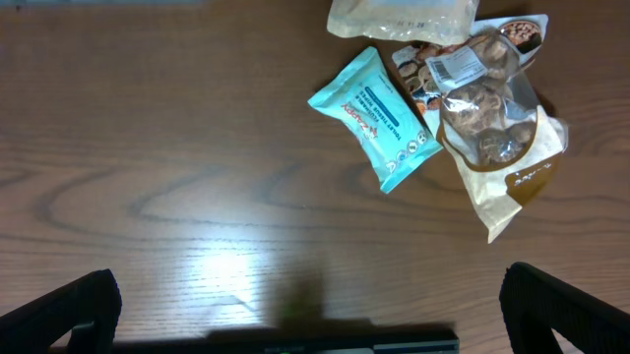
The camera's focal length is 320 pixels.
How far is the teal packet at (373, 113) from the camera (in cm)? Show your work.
Actual span ≈ 12.4 cm
Edge pixels: (340, 73), (418, 166)
Span in the image = √((418 - 340)² + (166 - 73)²) = 121 px
Depth = focal length · actual span / span in the image = 320 · 12.4 / 121 = 32.8 cm
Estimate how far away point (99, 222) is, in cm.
34.3
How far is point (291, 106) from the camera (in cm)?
34.0
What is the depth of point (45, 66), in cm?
31.9
